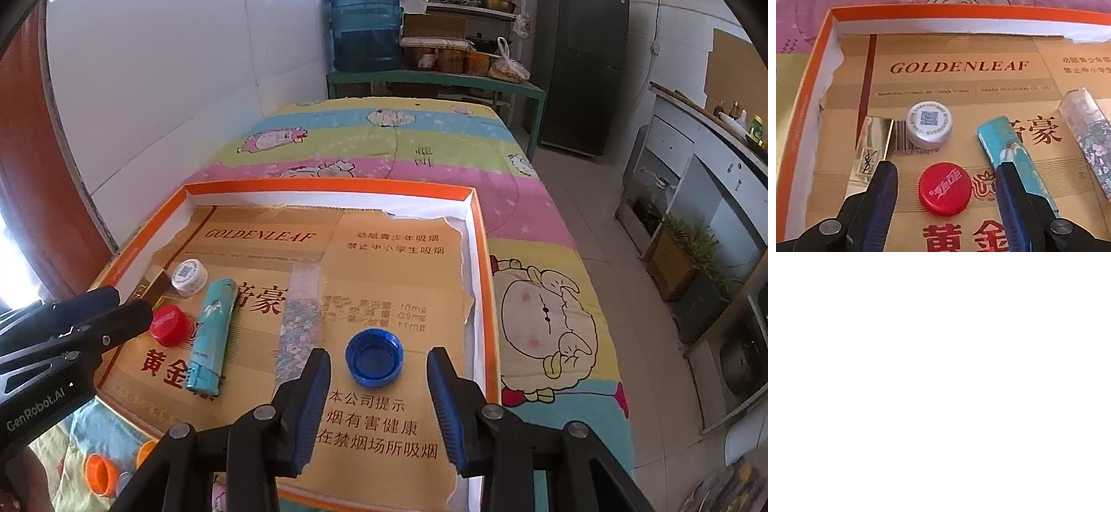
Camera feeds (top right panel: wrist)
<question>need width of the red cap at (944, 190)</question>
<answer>Around 2.9 cm</answer>
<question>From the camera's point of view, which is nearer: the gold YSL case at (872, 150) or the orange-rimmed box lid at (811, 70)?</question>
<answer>The gold YSL case</answer>
